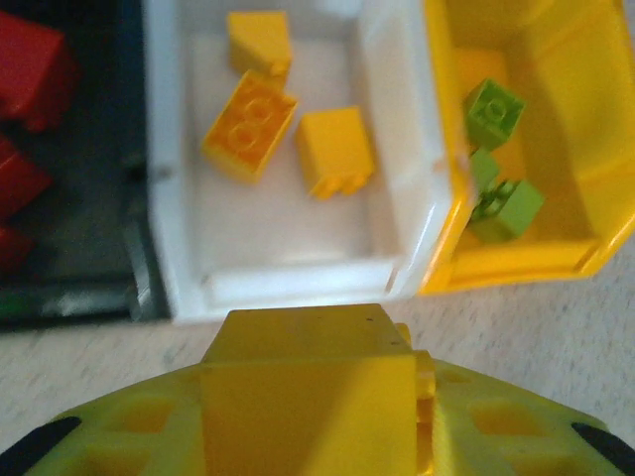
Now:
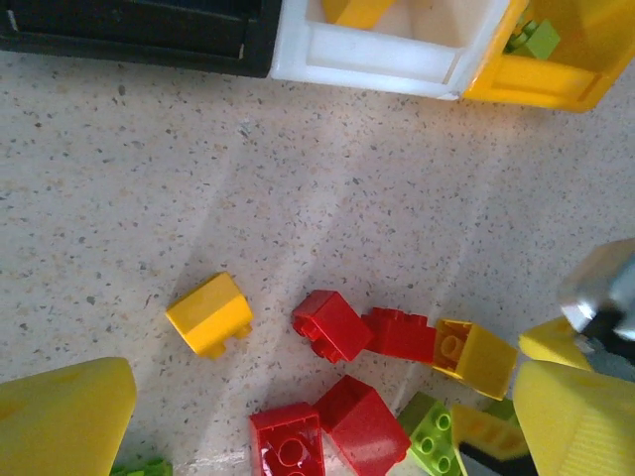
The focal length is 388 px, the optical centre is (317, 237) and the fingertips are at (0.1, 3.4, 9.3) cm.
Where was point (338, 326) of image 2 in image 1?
out of view
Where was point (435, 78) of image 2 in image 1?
[374, 288]
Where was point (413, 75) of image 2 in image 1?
[346, 291]
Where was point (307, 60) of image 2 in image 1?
[211, 304]
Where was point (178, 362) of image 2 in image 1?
out of view
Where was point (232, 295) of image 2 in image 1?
out of view
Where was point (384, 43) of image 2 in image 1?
[299, 274]
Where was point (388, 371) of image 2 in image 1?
out of view
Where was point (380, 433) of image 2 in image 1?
out of view
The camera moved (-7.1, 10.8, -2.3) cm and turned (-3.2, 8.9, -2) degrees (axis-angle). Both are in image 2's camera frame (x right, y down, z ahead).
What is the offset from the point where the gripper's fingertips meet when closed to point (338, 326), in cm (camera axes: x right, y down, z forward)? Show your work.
Same point in image 1: out of view, so can't triangulate
Estimated depth: about 19.1 cm
Right of the camera = (x - centre x) * depth / focal length = (338 - 317) * 19.1 / 388 = 1.0 cm
Down from the camera = (y - centre y) * depth / focal length = (326 - 237) * 19.1 / 388 = 4.4 cm
From the fingertips = (right, down, depth) - fingertips = (1.0, 4.4, 19.1) - (0.1, 3.4, 9.3) = (0.9, 1.0, 9.8) cm
Is that point where the fingertips would close? no
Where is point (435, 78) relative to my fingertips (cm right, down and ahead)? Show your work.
Same point in image 1: (374, 288)
Lens distortion: small
Without the rotation = (374, 288) rotated by (3.2, -8.9, 2) degrees = (312, 267)
Disparity in y = 267 - 78 = 189 px
Pixels from centre = 267 - 237 = 30 px
Depth = (focal length * move down - pixels from centre * move ahead) / disparity = (388 * 10.8 - 30 * (-2.3)) / 189 = (4190.4 - (-69)) / 189 = 4259.4 / 189 = 22.5 cm
Right of the camera = (x - centre x) * depth / focal length = (435 - 317) * 22.5 / 388 = 6.8 cm
Down from the camera = (y - centre y) * depth / focal length = (78 - 237) * 22.5 / 388 = -9.2 cm
From the fingertips = (right, down, depth) - fingertips = (6.8, -9.2, 22.5) - (0.1, 3.4, 9.3) = (6.7, -12.6, 13.2) cm
Is that point where the fingertips would close? no
